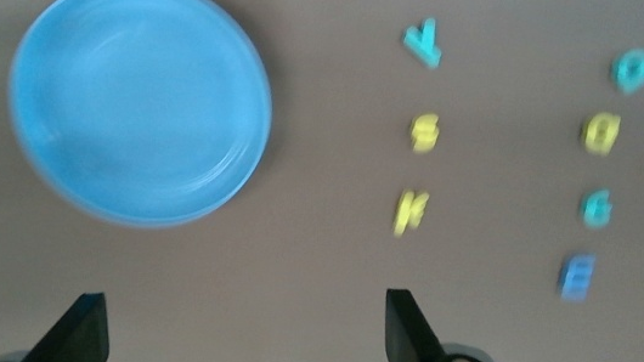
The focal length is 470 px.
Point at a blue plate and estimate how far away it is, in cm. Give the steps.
Pixel: (141, 101)
Edges: (28, 29), (253, 171)
Span in the image = √((253 − 28)² + (171 − 29)²) = 266 px
Physical span ≈ 19.8 cm
Depth = focal length × physical span ÷ span in the image = 470 × 19.8 ÷ 266 = 35.0 cm
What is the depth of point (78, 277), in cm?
43.7
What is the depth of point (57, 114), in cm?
37.7
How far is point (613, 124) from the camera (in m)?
0.389
